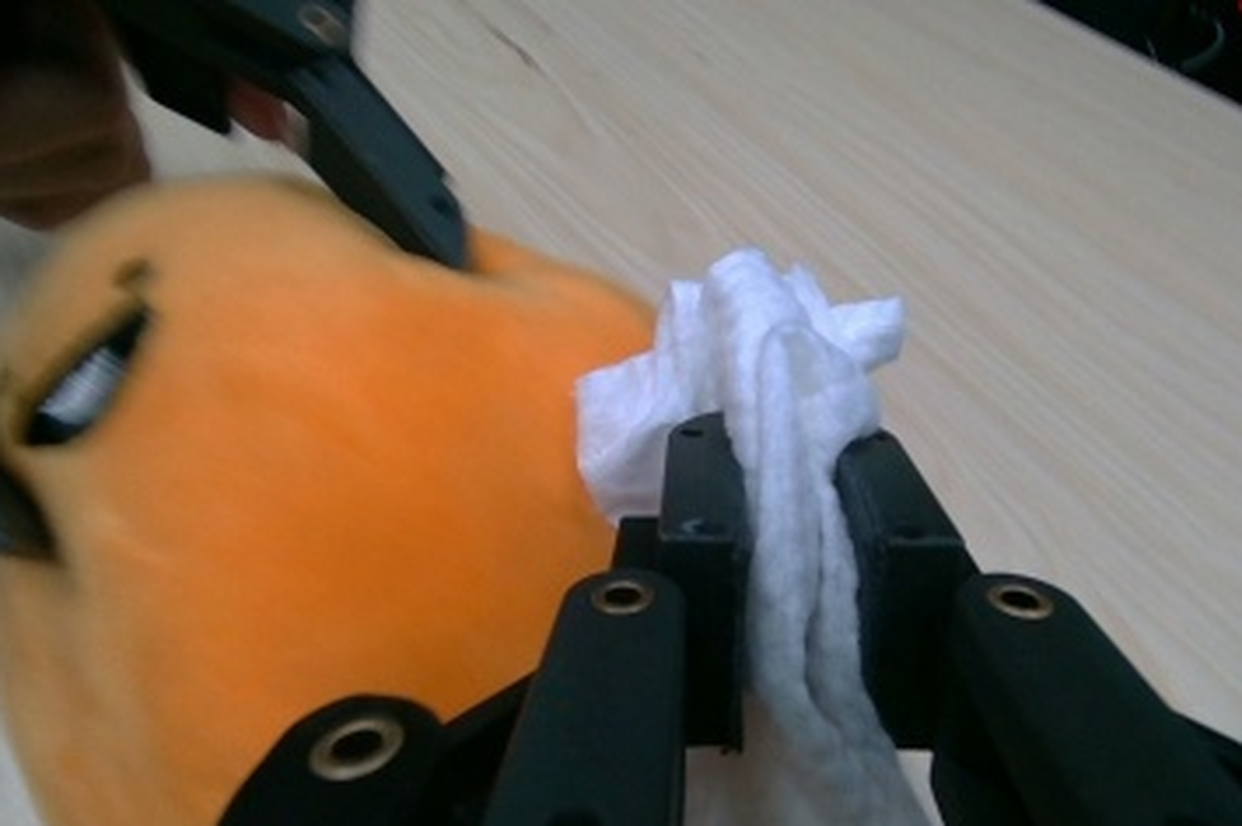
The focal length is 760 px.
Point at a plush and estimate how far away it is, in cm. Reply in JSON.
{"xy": [281, 411], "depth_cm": 11.0}
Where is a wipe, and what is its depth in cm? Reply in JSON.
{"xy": [764, 355], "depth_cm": 9.4}
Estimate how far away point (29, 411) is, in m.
0.107
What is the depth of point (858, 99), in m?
0.372
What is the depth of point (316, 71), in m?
0.118
